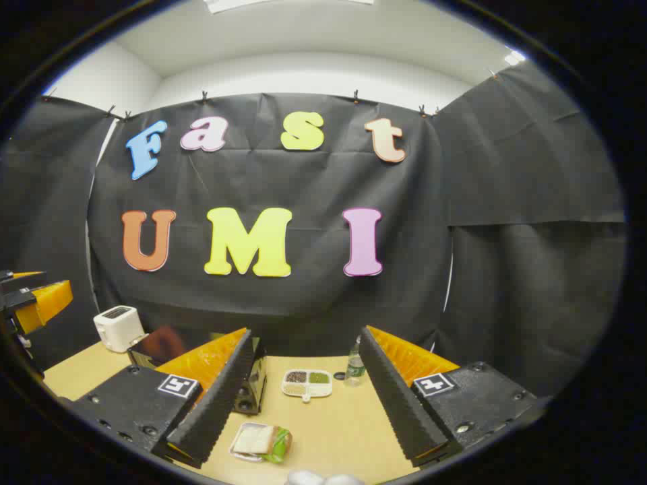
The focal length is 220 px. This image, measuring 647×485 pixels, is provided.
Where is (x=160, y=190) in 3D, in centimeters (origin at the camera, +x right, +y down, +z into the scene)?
(-69.9, -26.5, 71.5)

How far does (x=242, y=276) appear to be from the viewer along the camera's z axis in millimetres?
800

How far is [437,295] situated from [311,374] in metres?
0.679

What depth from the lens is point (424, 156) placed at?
2.987 feet

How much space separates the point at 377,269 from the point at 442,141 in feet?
2.687

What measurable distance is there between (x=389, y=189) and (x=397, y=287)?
0.478 m

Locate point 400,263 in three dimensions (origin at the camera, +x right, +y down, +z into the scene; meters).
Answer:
(0.333, 0.097, 0.879)

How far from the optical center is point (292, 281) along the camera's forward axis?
82.6 cm

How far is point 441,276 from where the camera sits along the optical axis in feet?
2.922

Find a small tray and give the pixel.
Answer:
(236, 447)

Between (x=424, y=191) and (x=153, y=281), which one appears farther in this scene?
(x=424, y=191)

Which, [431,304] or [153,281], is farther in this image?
[431,304]

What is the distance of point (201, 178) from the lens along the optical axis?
0.772 m

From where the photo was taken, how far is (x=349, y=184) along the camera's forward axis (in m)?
0.866

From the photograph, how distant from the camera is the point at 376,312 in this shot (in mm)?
860

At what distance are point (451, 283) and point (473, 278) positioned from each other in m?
0.150

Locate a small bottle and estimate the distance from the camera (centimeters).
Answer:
(355, 366), 53.6 centimeters

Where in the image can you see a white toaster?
(118, 328)

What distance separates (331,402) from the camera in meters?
0.455
